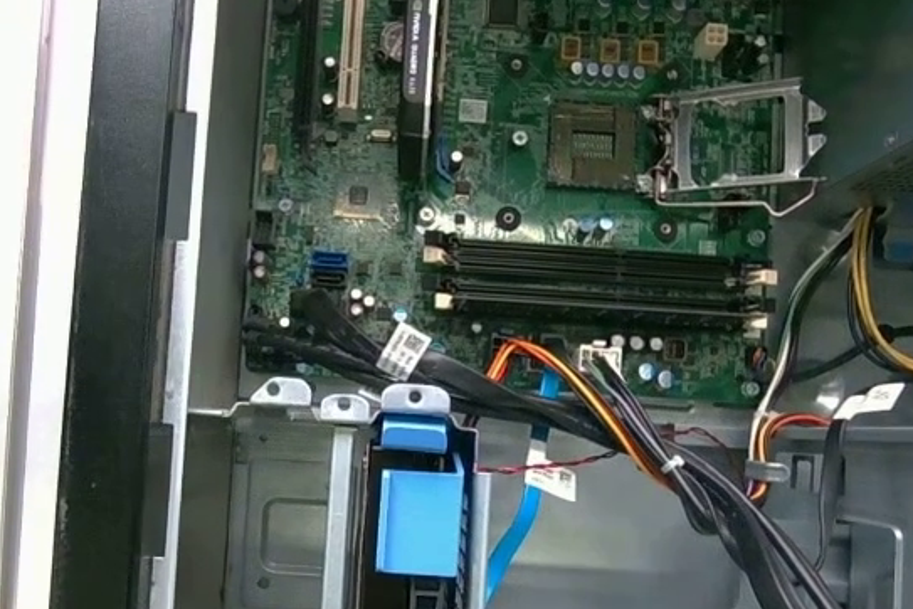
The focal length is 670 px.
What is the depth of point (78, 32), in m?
0.338
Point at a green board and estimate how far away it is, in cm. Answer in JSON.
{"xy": [335, 195], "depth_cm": 31.4}
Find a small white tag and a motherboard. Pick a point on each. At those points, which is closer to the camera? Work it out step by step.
Small white tag: pixel (406, 347), depth ≈ 24.0 cm
Motherboard: pixel (466, 175), depth ≈ 31.5 cm
Compare the depths: 24.0 < 31.5
Closer: small white tag
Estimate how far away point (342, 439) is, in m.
0.173
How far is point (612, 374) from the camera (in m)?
0.272
